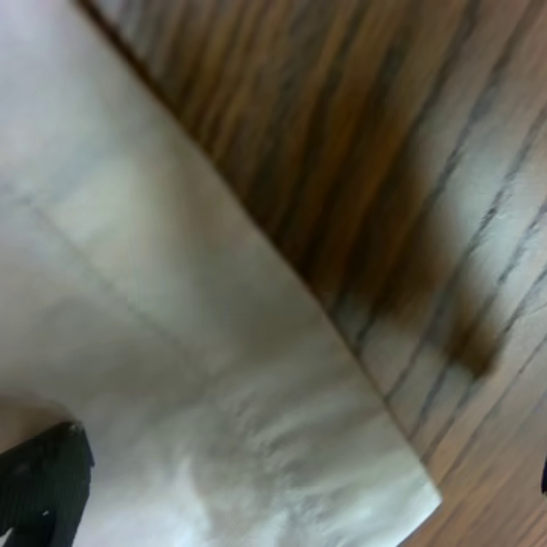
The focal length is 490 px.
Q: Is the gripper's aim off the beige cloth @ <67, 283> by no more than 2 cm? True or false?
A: false
